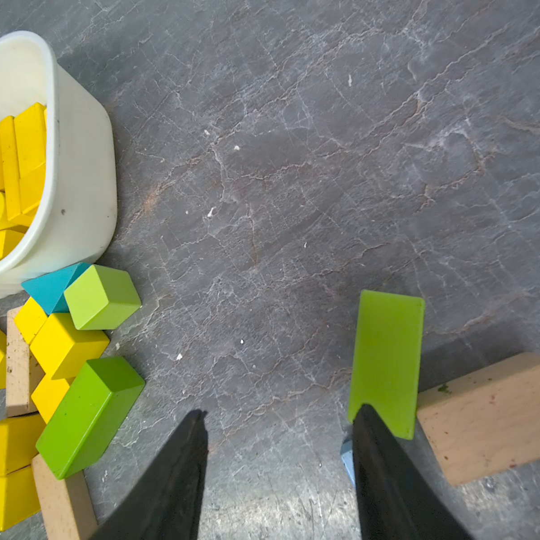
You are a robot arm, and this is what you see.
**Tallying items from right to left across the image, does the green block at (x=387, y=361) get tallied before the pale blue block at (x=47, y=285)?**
yes

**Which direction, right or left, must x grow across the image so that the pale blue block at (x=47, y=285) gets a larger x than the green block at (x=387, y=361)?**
left

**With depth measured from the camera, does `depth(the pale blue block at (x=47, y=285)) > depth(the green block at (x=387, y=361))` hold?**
yes

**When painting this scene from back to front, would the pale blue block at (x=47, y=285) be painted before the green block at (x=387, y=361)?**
yes

